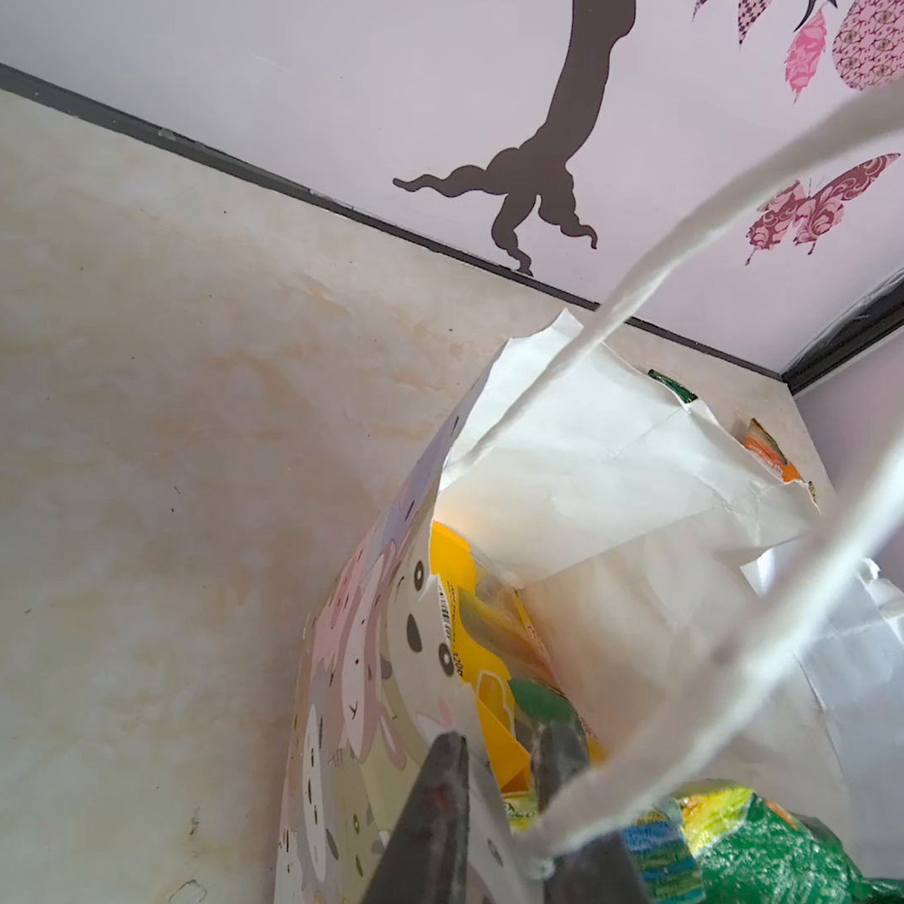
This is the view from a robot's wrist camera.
the green packet approach-axis distance ahead of gripper ... 30 mm.
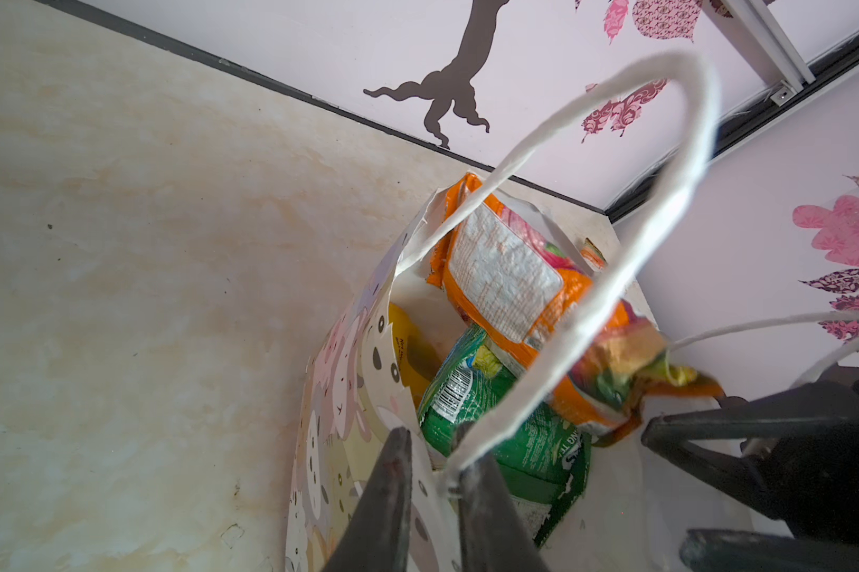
the green packet approach-axis distance ahead of gripper ... 87 mm.
